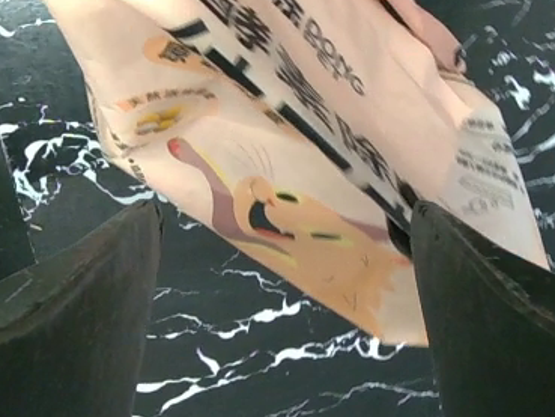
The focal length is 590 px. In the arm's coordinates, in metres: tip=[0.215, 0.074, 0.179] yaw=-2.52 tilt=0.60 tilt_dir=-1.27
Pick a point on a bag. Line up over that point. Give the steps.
Bag: pixel (274, 82)
Spot straight below the gripper: (255, 141)
Gap right in the image ≈ -0.002 m
Gap up in the image ≈ 0.032 m
Image right, in the arm's axes = (cos(yaw), sin(yaw)) = (cos(-2.52), sin(-2.52)) = (-0.813, -0.582)
Image up, in the arm's axes = (-sin(yaw), cos(yaw)) = (0.582, -0.813)
Move = gap right * image right + gap up * image up = -0.002 * (-0.813, -0.582) + 0.032 * (0.582, -0.813) = (0.020, -0.025) m
Target = tip + move = (0.215, 0.074) + (0.020, -0.025) = (0.235, 0.049) m
Distance to move = sqrt(0.020^2 + (-0.025)^2) = 0.032 m
Lined up to begin with (within 0.02 m)? 0.032 >= 0.02, so no
